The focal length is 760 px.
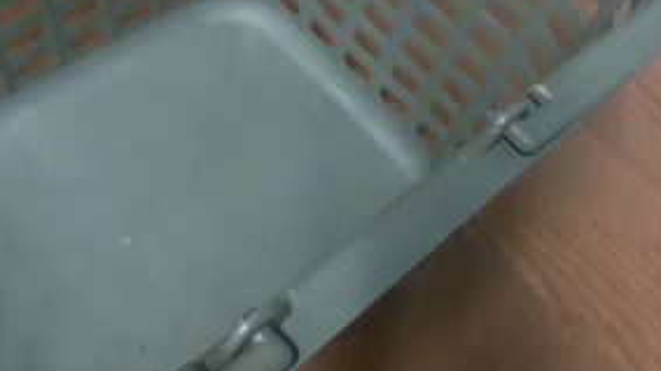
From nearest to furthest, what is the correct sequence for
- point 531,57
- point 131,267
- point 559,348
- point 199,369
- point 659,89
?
1. point 199,369
2. point 531,57
3. point 131,267
4. point 559,348
5. point 659,89

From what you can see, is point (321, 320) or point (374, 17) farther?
point (374, 17)

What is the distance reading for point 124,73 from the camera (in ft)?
1.634

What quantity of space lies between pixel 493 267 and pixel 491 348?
57mm

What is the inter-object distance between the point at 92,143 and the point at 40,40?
6.6 centimetres

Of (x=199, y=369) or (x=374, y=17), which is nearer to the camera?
(x=199, y=369)

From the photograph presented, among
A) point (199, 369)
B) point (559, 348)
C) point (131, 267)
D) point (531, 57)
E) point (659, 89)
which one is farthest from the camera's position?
point (659, 89)

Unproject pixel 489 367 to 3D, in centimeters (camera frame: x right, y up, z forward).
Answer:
(10.0, -11.4, 46.9)

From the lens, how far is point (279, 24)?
1.727 feet

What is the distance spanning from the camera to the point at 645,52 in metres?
0.238

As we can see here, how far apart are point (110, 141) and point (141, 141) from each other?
1.8cm

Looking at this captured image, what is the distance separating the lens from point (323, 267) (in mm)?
191

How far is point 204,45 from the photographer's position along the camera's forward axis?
20.40 inches

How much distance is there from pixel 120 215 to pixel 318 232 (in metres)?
0.117

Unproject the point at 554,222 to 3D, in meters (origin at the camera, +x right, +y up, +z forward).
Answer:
(0.159, -0.026, 0.527)

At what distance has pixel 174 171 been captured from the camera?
0.472 meters

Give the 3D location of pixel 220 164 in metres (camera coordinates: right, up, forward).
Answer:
(-0.068, 0.013, 0.479)

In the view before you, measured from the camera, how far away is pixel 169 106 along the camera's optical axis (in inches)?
19.41

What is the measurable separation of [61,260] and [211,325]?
0.092m

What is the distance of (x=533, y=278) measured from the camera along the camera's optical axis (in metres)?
0.503

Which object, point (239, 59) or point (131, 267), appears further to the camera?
point (239, 59)

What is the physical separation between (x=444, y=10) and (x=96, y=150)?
22.5cm

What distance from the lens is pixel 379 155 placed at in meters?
0.498
